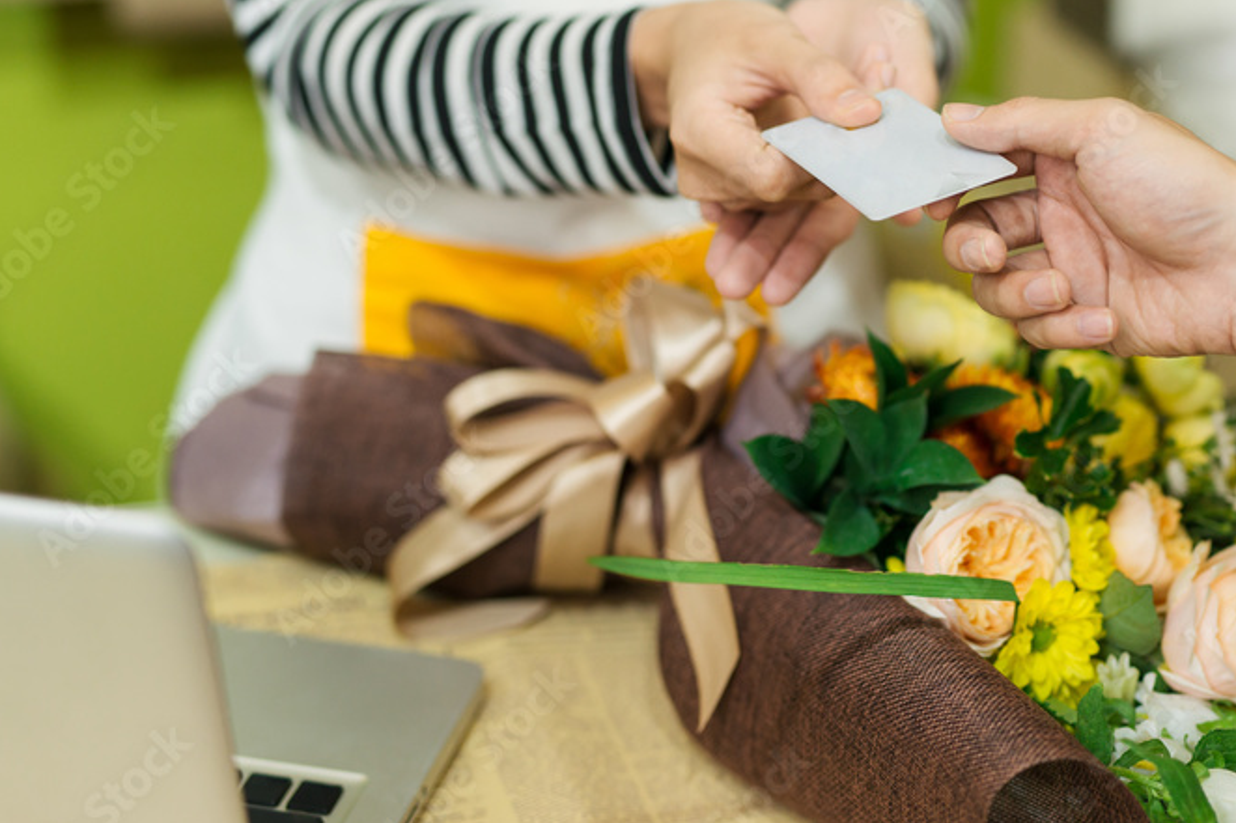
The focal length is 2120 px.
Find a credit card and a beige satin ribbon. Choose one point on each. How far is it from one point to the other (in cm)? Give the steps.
Credit card: at (889, 157), depth: about 70.4 cm
Beige satin ribbon: at (585, 480), depth: about 76.3 cm
Gap in the image plane: about 15.7 cm
Depth gap = 76.3 - 70.4 = 5.9 cm
Total distance = sqrt(gap in the image plane^2 + depth gap^2) = sqrt(15.7^2 + 5.9^2) = 16.8 cm
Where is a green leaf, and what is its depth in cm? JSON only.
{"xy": [809, 577], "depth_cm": 67.4}
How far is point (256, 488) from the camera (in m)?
0.814
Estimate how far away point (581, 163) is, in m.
0.834
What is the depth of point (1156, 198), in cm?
70.4
